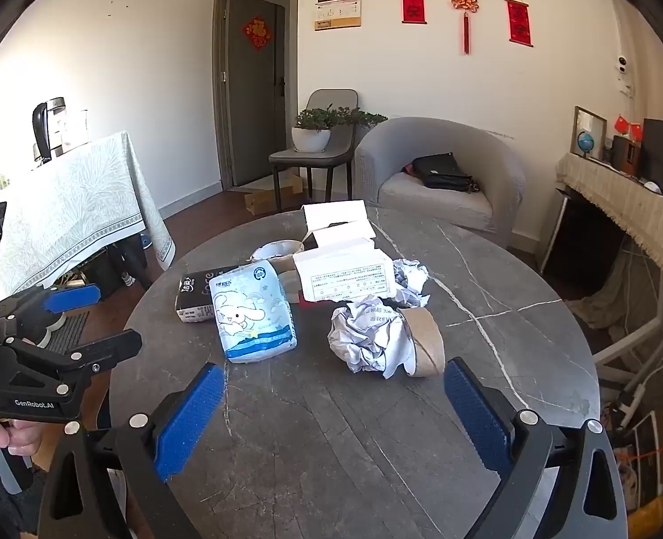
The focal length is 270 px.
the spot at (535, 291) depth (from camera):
26 cm
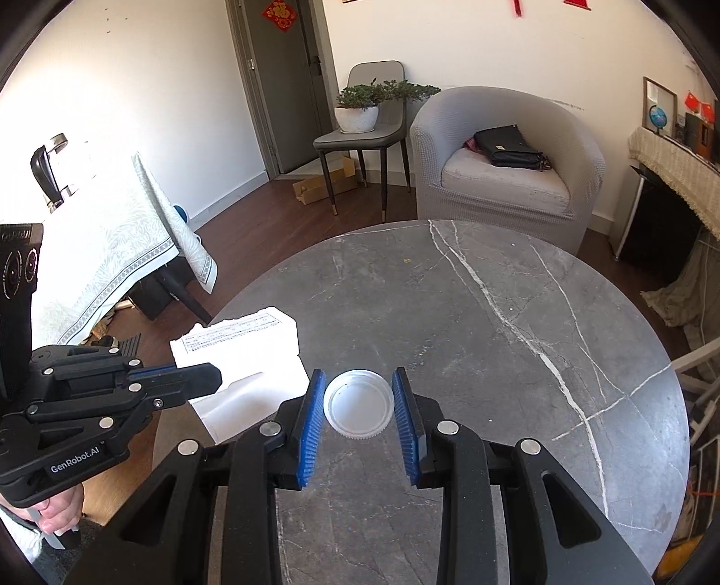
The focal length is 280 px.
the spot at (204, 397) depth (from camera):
12 cm
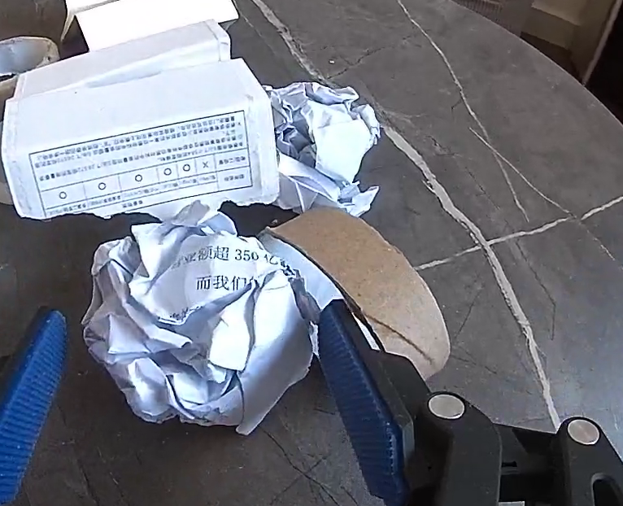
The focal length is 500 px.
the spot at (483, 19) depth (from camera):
30 cm
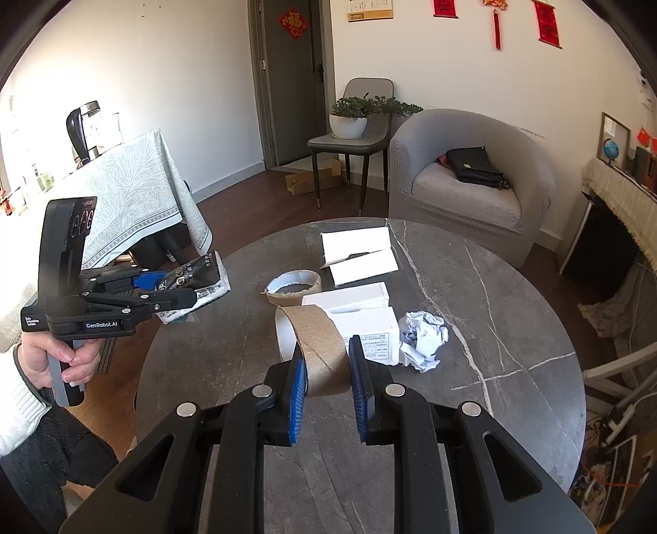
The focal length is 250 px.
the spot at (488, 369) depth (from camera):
19 cm
